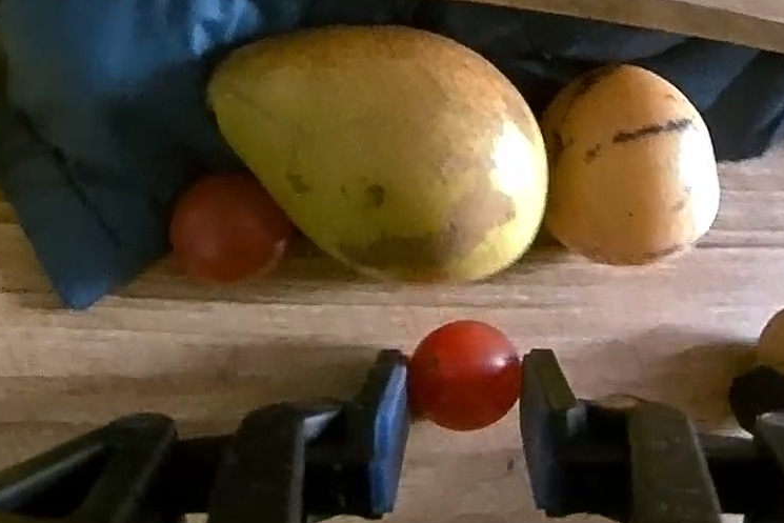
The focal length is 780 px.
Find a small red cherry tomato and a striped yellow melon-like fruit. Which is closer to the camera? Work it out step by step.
Small red cherry tomato: pixel (465, 386), depth ≈ 14.9 cm
Striped yellow melon-like fruit: pixel (634, 165), depth ≈ 17.0 cm
Depths: 14.9 < 17.0
Answer: small red cherry tomato
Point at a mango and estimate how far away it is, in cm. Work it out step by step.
Position in the image: (384, 153)
Edges: (235, 154), (546, 154)
Apparent size = 546 - 235 = 311 px
Physical size ≈ 6.3 cm
Depth = focal length × physical size / apparent size = 780 × 6.3 / 311 = 15.8 cm
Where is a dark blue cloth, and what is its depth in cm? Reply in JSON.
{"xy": [111, 74], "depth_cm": 14.1}
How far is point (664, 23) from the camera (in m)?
0.17
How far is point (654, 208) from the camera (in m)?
0.17
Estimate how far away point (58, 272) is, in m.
0.15
